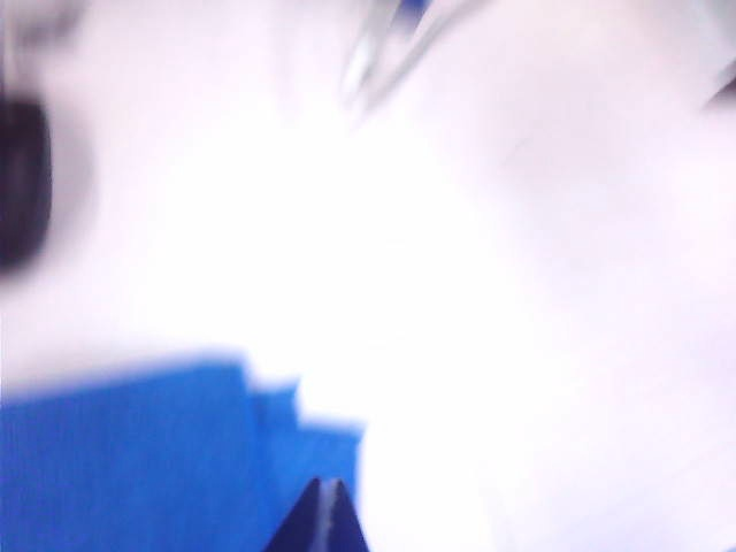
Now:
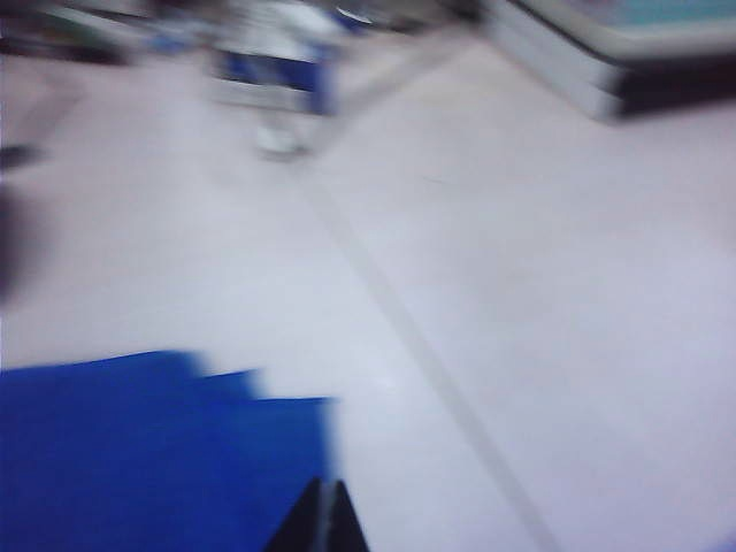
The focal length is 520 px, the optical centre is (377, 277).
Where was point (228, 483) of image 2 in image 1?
[270, 519]
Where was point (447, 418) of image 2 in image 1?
[466, 462]
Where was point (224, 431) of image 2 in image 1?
[268, 462]
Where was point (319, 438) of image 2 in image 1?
[352, 475]
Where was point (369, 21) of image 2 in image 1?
out of view
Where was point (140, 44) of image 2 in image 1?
out of view
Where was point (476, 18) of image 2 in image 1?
out of view
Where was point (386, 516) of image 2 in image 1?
out of view
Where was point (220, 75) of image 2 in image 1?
out of view
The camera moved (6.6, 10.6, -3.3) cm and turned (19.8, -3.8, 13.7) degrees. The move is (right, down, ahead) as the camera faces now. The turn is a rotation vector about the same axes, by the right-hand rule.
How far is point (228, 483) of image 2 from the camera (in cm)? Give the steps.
Match in image 1: (270, 519)
Lens distortion: small
Without the rotation = (270, 519) rotated by (-19.8, 3.8, -13.7) degrees = (382, 809)
Parallax in y = 809 − 483 = 326 px
Pixels from centre = 809 − 277 = 532 px
Depth = (focal length × move down − pixels from centre × move ahead) ÷ parallax = (520 × 10.6 − 532 × (-3.3)) ÷ 326 = (5512 − (-1755.6)) ÷ 326 = 7267.6 ÷ 326 = 22.3 cm
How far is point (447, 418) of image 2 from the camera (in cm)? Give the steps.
Match in image 1: (466, 462)
Lens distortion: small
Without the rotation = (466, 462) rotated by (-19.8, 3.8, -13.7) degrees = (601, 668)
Parallax in y = 668 − 418 = 250 px
Pixels from centre = 668 − 277 = 391 px
Depth = (focal length × move down − pixels from centre × move ahead) ÷ parallax = (520 × 10.6 − 391 × (-3.3)) ÷ 250 = (5512 − (-1290.3)) ÷ 250 = 6802.3 ÷ 250 = 27.2 cm
